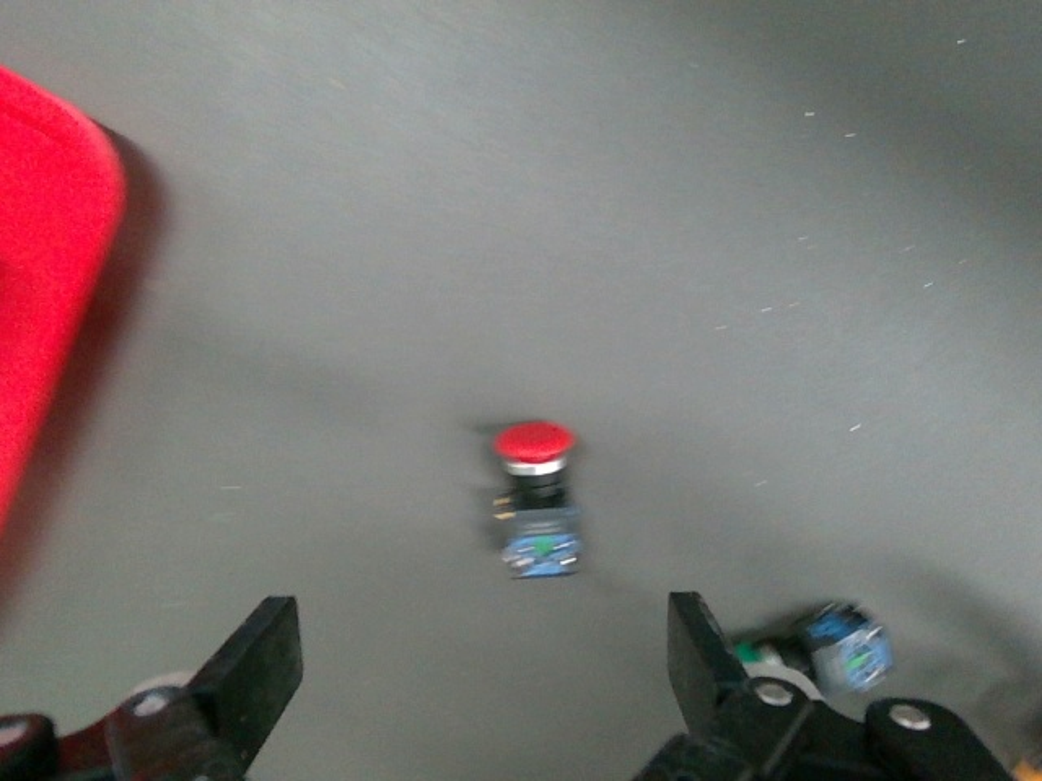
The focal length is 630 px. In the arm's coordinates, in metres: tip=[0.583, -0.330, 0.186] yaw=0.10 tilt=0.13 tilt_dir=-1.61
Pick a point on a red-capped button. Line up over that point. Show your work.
Red-capped button: pixel (541, 440)
Spot straight below the gripper: (511, 451)
Error right in the image ≈ 0.016 m
Error up in the image ≈ 0.004 m
Image right, in the arm's axes = (cos(yaw), sin(yaw)) = (cos(0.10), sin(0.10)) = (0.995, 0.100)
Image up, in the arm's axes = (-sin(yaw), cos(yaw)) = (-0.100, 0.995)
Move = error right × image right + error up × image up = 0.016 × (0.995, 0.100) + 0.004 × (-0.100, 0.995) = (0.016, 0.006) m
Target = tip + move = (0.583, -0.330) + (0.016, 0.006) = (0.599, -0.324) m
Length of the move = √(0.016² + 0.006²) = 0.017 m
Lined up already (within 0.02 m)? 0.017 < 0.02, so yes
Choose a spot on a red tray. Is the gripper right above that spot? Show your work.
Red tray: pixel (59, 163)
Spot straight below the gripper: (511, 451)
Error right in the image ≈ -0.222 m
Error up in the image ≈ 0.149 m
Image right, in the arm's axes = (cos(yaw), sin(yaw)) = (cos(0.10), sin(0.10)) = (0.995, 0.100)
Image up, in the arm's axes = (-sin(yaw), cos(yaw)) = (-0.100, 0.995)
Move = error right × image right + error up × image up = -0.222 × (0.995, 0.100) + 0.149 × (-0.100, 0.995) = (-0.236, 0.126) m
Target = tip + move = (0.583, -0.330) + (-0.236, 0.126) = (0.347, -0.204) m
Length of the move = √((-0.236)² + 0.126²) = 0.268 m
Lined up (within 0.02 m)? 0.268 ≥ 0.02, so no
